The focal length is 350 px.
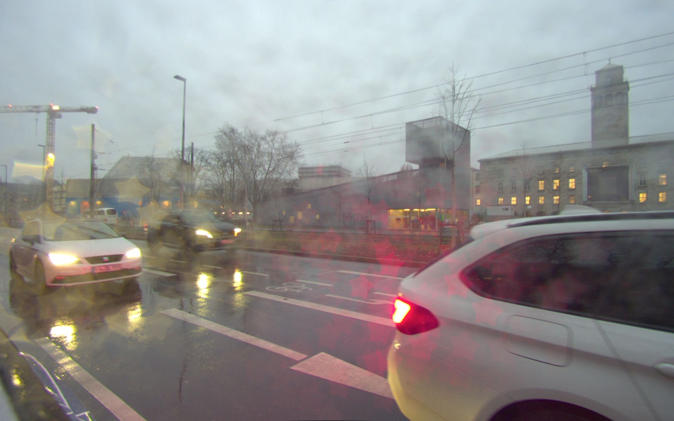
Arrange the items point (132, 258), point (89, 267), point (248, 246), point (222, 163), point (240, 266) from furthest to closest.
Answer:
point (222, 163)
point (240, 266)
point (248, 246)
point (132, 258)
point (89, 267)

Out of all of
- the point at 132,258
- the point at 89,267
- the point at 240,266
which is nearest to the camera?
the point at 89,267

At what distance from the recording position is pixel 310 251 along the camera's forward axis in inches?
500

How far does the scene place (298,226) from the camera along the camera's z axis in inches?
2309

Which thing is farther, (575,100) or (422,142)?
(422,142)

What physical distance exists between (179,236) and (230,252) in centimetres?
194

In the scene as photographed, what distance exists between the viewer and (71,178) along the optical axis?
3622 centimetres

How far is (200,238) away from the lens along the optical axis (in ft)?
40.6

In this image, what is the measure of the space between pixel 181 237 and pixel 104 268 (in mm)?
5340

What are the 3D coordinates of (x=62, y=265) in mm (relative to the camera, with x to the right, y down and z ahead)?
(-5145, 1041, 6684)

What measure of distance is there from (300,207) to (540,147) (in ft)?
186

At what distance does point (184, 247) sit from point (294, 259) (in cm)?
414

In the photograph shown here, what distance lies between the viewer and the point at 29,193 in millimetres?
42399

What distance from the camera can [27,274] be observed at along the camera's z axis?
7.22m

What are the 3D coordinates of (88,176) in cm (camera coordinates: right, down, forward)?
(-2051, -271, 2949)

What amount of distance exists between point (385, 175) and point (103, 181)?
31.9m

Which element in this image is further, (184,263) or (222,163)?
(222,163)

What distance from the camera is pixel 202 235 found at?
41.0 feet

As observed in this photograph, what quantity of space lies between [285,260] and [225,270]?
2.88 m

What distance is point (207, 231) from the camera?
12.5 metres

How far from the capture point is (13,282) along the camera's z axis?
25.9 ft

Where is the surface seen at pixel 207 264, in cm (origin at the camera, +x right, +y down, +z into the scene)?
(-440, 190, 1240)

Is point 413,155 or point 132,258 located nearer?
point 132,258
